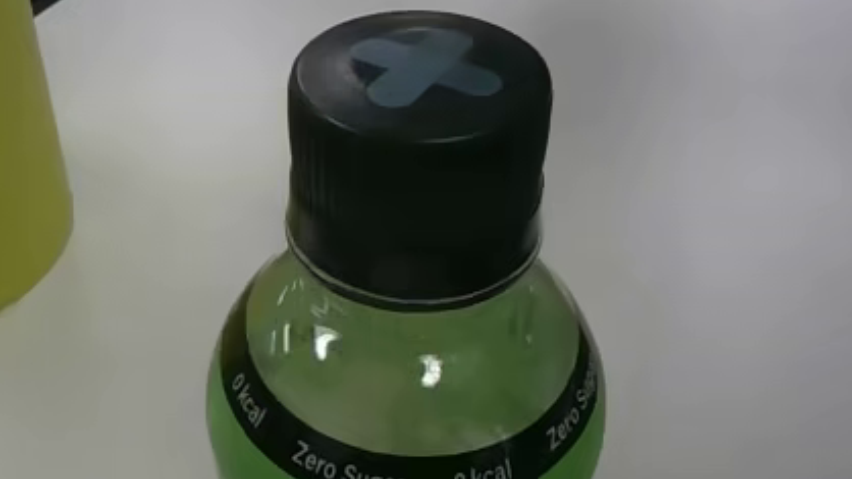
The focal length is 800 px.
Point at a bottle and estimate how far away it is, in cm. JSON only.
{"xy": [404, 437], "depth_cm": 10.1}
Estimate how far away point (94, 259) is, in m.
0.38
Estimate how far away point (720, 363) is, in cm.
32.8
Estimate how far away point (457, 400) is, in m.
0.10
